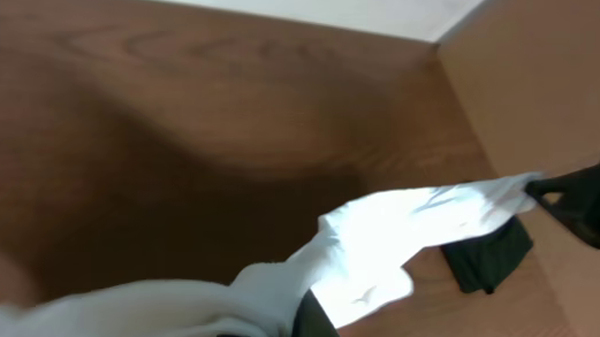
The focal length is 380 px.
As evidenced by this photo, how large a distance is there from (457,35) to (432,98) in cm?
20.5

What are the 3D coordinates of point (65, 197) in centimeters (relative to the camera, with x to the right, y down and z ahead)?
(-27.9, 3.4, 42.6)

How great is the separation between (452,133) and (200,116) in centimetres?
60.7

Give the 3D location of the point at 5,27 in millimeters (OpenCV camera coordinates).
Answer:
(-393, -189, 469)

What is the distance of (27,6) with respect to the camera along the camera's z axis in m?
0.49

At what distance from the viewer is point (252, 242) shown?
1.730 feet

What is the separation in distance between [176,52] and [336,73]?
13.03 inches

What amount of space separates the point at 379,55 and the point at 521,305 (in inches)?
23.75

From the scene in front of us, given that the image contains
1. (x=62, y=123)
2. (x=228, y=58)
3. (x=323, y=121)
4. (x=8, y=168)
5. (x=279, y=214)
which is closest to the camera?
(x=8, y=168)

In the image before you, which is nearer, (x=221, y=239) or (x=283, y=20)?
(x=221, y=239)

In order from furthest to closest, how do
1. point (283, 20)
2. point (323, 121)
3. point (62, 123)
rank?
1. point (283, 20)
2. point (323, 121)
3. point (62, 123)

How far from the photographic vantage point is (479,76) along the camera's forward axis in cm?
94.2

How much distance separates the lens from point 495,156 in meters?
0.92

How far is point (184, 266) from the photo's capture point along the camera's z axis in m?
0.47

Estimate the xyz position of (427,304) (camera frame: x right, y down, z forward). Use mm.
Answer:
(215, 229, 645)

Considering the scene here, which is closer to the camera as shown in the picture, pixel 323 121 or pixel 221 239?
pixel 221 239

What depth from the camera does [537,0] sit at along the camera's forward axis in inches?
32.35

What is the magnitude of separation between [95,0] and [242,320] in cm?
64.2

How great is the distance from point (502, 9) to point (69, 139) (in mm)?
936

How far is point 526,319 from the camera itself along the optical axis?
0.76 m

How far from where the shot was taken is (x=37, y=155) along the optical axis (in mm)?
428

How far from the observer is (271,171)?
0.59 meters

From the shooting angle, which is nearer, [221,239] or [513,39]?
[221,239]
